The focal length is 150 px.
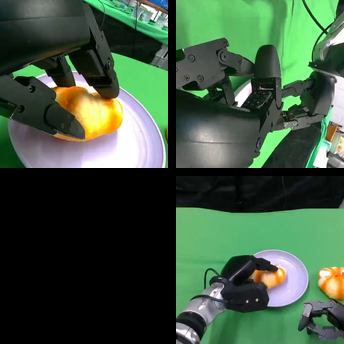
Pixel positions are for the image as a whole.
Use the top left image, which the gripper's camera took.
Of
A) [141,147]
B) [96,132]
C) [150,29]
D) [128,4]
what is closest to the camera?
[96,132]

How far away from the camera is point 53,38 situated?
0.227 feet

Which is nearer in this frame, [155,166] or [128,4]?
[155,166]

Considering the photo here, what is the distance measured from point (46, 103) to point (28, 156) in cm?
7.7

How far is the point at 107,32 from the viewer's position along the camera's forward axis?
2.582 ft

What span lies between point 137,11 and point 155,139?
0.76 metres

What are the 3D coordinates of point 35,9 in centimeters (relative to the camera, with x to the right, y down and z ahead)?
(-2.0, -3.2, 6.3)

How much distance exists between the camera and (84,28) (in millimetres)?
87

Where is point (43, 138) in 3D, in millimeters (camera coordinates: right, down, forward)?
(-45, 61, 166)

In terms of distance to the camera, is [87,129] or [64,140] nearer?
[87,129]

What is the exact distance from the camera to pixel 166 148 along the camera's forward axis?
0.21 m

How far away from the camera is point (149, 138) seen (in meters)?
0.20

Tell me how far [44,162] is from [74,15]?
137 millimetres

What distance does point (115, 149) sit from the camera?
182 millimetres

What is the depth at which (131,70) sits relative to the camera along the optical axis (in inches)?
16.33

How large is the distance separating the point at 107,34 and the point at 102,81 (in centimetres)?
71.5

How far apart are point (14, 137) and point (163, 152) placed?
170mm

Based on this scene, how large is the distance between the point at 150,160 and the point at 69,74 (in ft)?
0.47

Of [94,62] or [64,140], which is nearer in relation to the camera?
[94,62]

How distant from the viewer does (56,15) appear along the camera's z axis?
7.1 cm

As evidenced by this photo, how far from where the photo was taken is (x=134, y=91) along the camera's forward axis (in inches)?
12.58

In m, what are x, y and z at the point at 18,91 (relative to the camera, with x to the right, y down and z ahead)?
(-0.036, 0.004, 0.083)

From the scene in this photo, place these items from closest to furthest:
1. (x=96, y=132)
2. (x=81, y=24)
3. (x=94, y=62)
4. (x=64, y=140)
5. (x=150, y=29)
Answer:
(x=81, y=24) → (x=94, y=62) → (x=96, y=132) → (x=64, y=140) → (x=150, y=29)
